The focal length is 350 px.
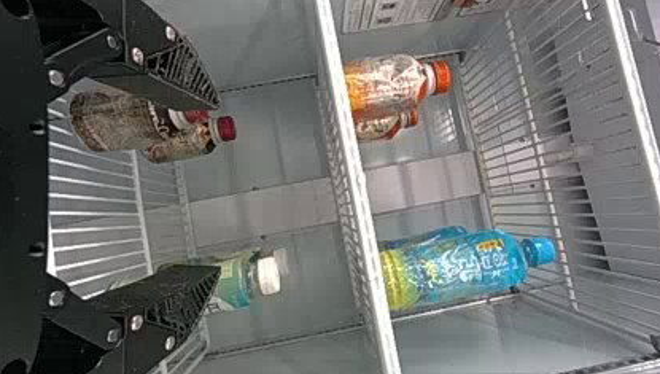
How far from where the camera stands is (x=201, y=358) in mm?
568

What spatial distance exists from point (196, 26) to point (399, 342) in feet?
1.688

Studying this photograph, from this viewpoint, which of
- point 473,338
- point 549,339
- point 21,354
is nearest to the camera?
point 21,354

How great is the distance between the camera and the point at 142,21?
0.134m

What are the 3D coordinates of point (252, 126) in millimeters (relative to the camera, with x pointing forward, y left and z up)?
(664, 149, 116)

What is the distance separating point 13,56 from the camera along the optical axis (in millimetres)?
72

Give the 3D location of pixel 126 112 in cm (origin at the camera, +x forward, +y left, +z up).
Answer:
(35.8, 20.9, 7.7)

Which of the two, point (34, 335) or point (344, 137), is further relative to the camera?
point (344, 137)

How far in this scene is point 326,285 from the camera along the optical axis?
641 mm

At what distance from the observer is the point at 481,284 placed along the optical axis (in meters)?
0.356

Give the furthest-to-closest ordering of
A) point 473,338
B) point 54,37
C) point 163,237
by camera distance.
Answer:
point 163,237 → point 473,338 → point 54,37

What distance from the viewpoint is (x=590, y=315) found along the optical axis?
17.64 inches

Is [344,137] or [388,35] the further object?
[388,35]

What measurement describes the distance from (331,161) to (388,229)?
171 millimetres

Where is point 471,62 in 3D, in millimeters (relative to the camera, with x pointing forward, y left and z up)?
(640, -266, 234)

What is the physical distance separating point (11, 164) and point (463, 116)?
2.304 ft

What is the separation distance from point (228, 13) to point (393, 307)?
15.40 inches

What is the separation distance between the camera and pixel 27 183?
0.075 meters

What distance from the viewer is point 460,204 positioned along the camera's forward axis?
0.670 m

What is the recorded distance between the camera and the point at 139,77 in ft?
0.460

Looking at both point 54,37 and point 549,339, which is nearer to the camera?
point 54,37

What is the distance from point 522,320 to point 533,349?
101 millimetres

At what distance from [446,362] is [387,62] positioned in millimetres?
365
